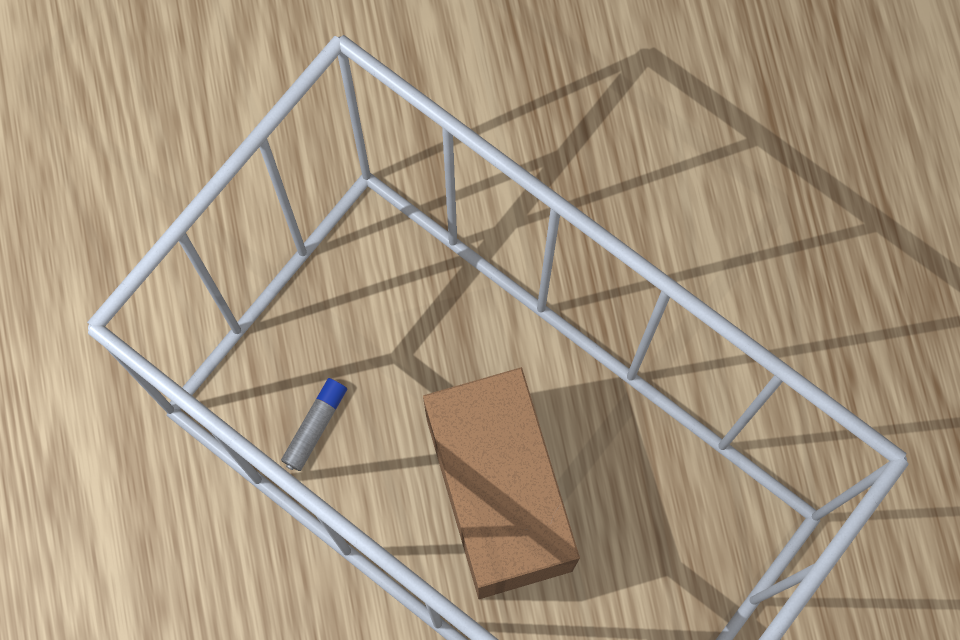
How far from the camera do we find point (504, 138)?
0.83m

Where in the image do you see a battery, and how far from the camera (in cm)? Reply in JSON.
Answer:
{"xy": [314, 424], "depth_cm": 79.1}

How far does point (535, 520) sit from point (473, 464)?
0.116 ft

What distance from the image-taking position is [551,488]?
731 mm

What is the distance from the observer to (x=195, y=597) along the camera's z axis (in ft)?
2.57

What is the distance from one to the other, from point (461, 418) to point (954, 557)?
9.39 inches

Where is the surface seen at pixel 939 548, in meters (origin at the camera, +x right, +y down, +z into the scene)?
(0.209, 0.104, 0.789)

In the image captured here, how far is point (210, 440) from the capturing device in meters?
0.79

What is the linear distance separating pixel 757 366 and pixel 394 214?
0.19 metres

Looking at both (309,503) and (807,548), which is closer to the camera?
(309,503)

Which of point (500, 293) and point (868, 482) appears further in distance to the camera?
point (500, 293)

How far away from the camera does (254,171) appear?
83.1cm

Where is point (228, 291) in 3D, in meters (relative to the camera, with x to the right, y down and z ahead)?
(-0.119, -0.013, 0.817)

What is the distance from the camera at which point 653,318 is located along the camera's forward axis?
0.69m

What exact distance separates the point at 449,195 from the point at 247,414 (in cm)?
14.9

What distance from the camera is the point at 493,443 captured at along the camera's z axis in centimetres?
73.6

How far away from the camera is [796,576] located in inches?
26.07

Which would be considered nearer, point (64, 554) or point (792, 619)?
point (792, 619)
